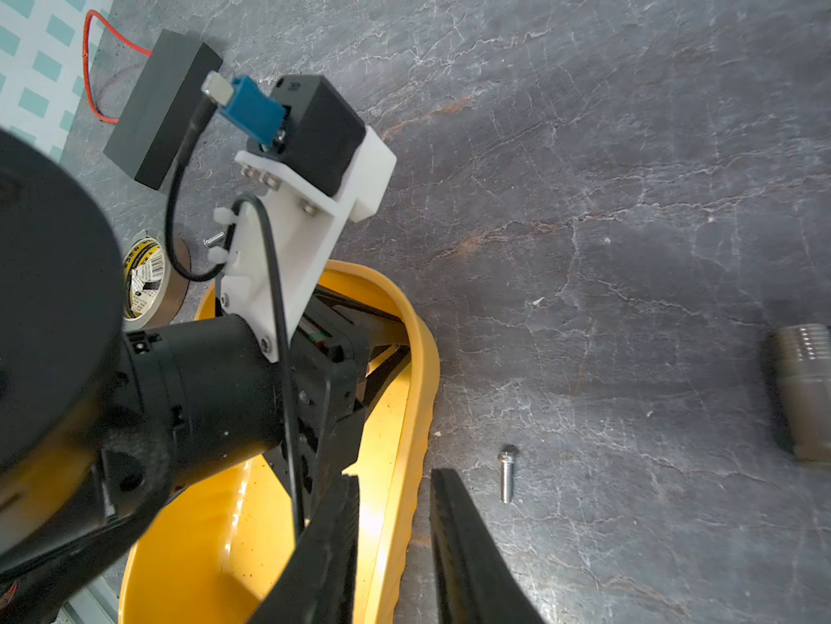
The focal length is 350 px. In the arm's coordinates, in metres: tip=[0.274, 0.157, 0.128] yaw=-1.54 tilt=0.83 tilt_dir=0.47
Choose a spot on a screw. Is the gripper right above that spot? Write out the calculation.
Screw: pixel (507, 456)
Going straight down, the gripper lands at: (485, 451)
Offset right in the picture ≈ 0.014 m
Offset up in the picture ≈ 0.000 m
Picture right, in the arm's axes = (cos(yaw), sin(yaw)) = (cos(-1.54), sin(-1.54)) = (0.031, -1.000)
Picture up, in the arm's axes = (-sin(yaw), cos(yaw)) = (1.000, 0.031)
Move = offset right * picture right + offset up * picture up = 0.014 * (0.031, -1.000) + 0.000 * (1.000, 0.031) = (0.000, -0.014) m
Goal = tip + move = (0.274, 0.157) + (0.000, -0.014) = (0.274, 0.143) m
Distance to move = sqrt(0.000^2 + (-0.014)^2) = 0.014 m
Lined up (within 0.02 m)? 0.014 < 0.02, so yes
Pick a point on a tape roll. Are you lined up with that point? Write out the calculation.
Tape roll: pixel (154, 284)
Going straight down, the gripper lands at: (485, 451)
Offset right in the picture ≈ -0.328 m
Offset up in the picture ≈ 0.135 m
Picture right, in the arm's axes = (cos(yaw), sin(yaw)) = (cos(-1.54), sin(-1.54)) = (0.031, -1.000)
Picture up, in the arm's axes = (-sin(yaw), cos(yaw)) = (1.000, 0.031)
Move = offset right * picture right + offset up * picture up = -0.328 * (0.031, -1.000) + 0.135 * (1.000, 0.031) = (0.125, 0.332) m
Goal = tip + move = (0.274, 0.157) + (0.125, 0.332) = (0.399, 0.489) m
Distance to move = sqrt(0.125^2 + 0.332^2) = 0.355 m
Lined up (within 0.02 m)? 0.355 >= 0.02, so no
